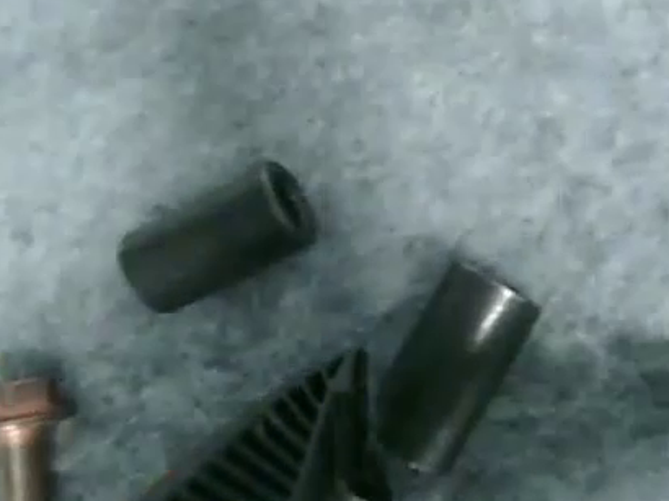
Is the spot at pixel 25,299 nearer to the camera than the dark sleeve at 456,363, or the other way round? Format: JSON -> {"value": "dark sleeve at 456,363"}
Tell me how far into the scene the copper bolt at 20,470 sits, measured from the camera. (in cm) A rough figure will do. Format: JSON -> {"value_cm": 15}
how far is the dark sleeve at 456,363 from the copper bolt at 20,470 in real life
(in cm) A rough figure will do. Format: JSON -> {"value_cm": 9}
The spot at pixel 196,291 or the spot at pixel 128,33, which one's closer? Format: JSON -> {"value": "spot at pixel 196,291"}
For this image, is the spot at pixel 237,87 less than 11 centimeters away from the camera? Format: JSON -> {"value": false}
